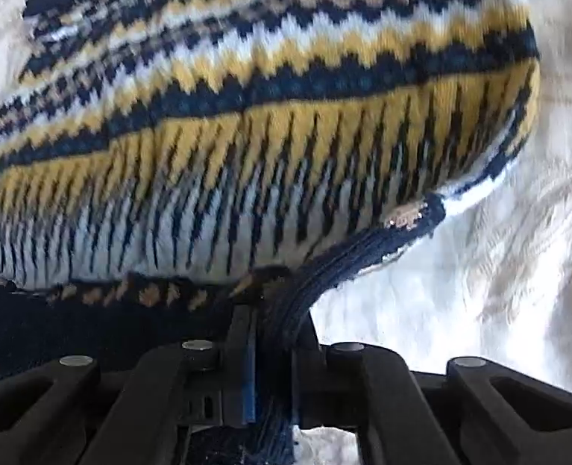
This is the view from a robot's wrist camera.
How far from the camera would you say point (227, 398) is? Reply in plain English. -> In this image, the depth of point (227, 398) is roughly 0.098 m.
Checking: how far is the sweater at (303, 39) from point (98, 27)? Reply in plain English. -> The distance of the sweater at (303, 39) from point (98, 27) is about 0.202 m.
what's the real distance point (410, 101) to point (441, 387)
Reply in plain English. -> The estimated distance from point (441, 387) to point (410, 101) is 0.152 m.
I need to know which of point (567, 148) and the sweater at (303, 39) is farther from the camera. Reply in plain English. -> Checking point (567, 148) against the sweater at (303, 39), the farther from the camera turns out to be the sweater at (303, 39).
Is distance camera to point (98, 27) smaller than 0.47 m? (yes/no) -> yes
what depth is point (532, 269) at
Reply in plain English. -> The camera is separated from point (532, 269) by 0.175 m.
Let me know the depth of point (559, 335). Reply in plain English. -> The distance between the camera and point (559, 335) comes out to 0.166 m.
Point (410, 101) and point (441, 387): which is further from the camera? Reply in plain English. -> Comparing point (410, 101) with point (441, 387), the object at greater depth is point (410, 101).
